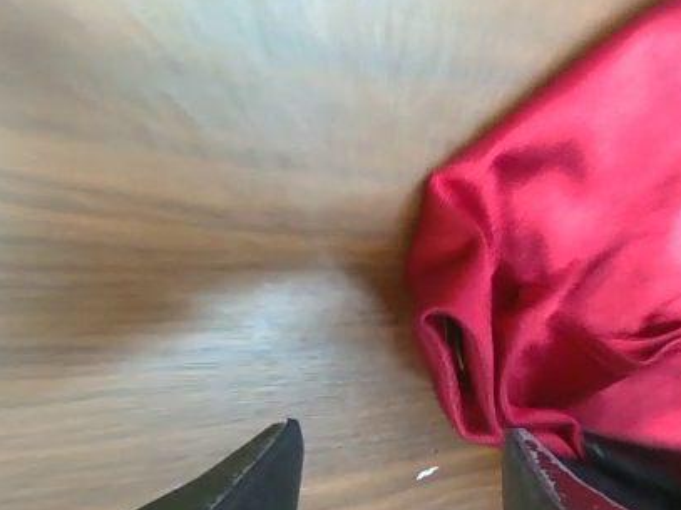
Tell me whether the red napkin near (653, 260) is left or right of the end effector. Right
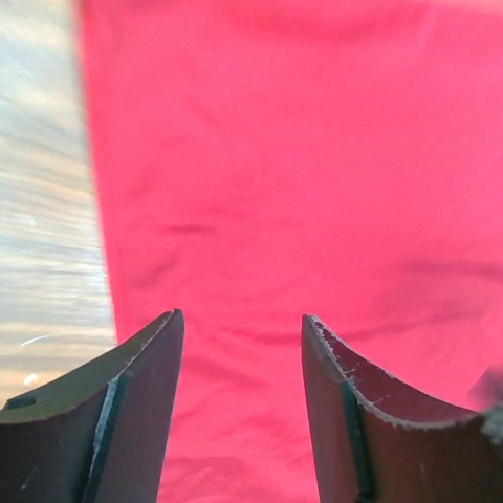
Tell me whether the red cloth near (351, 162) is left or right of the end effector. Right
